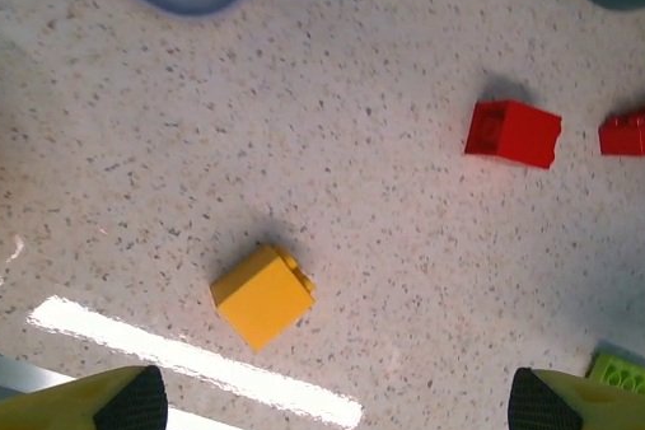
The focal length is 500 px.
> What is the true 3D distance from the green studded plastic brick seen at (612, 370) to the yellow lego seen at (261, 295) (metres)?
0.275 metres
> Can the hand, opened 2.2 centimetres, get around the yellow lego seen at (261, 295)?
No
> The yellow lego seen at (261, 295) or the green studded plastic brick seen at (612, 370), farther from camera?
The green studded plastic brick
